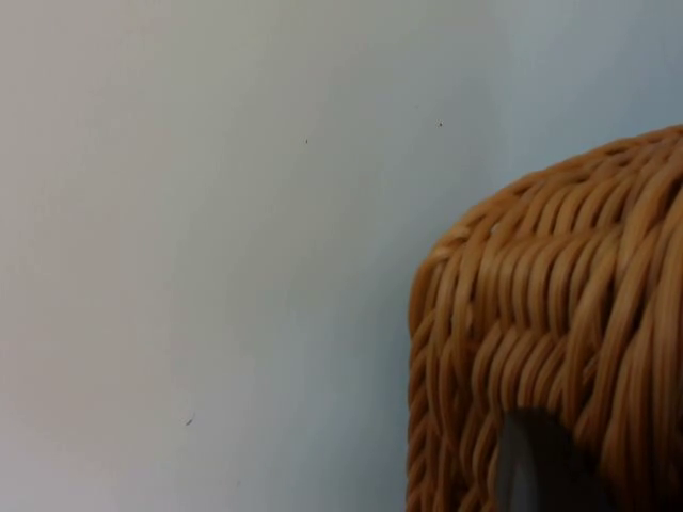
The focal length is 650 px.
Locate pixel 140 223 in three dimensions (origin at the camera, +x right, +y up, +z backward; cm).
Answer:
(-7.4, 1.6, -23.6)

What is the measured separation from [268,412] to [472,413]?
18.5 centimetres

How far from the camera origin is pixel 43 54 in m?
0.202

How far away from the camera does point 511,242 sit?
0.124 m

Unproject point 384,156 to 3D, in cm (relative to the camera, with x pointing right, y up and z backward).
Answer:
(2.0, 5.6, -32.8)

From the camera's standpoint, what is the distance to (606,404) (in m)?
0.097

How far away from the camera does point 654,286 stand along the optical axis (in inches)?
3.80

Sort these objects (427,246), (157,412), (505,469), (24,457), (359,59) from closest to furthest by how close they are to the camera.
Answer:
(505,469) → (24,457) → (157,412) → (359,59) → (427,246)

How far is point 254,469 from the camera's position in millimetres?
297

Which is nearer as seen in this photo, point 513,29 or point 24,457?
point 24,457

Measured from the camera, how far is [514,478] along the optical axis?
0.339 feet

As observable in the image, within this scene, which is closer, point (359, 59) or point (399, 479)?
point (359, 59)

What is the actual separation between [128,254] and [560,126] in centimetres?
33.8

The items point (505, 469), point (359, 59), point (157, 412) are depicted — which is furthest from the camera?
point (359, 59)

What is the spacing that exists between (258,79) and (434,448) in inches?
6.88

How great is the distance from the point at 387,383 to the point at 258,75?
0.181 metres

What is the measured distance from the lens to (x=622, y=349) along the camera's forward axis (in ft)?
0.315

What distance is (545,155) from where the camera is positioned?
0.455 m

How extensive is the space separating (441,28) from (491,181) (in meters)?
0.104

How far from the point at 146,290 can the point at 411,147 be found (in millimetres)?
163

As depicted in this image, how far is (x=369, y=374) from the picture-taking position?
348mm

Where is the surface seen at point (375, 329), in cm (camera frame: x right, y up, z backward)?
(1.6, -3.2, -34.5)

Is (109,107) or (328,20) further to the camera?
(328,20)
